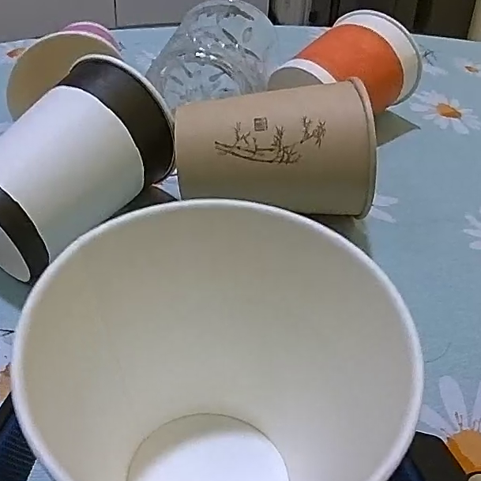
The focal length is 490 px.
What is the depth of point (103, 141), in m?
0.20
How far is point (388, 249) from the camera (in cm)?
22.9
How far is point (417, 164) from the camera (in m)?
0.28
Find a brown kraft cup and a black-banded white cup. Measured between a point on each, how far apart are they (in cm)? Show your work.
Brown kraft cup: at (299, 148), depth ≈ 20.2 cm
Black-banded white cup: at (93, 140), depth ≈ 19.6 cm
Gap in the image plane ≈ 8.7 cm
Depth gap = 20.2 - 19.6 = 0.6 cm
Distance = √(gap in the image plane² + depth gap²) = √(8.7² + 0.6²) = 8.7 cm
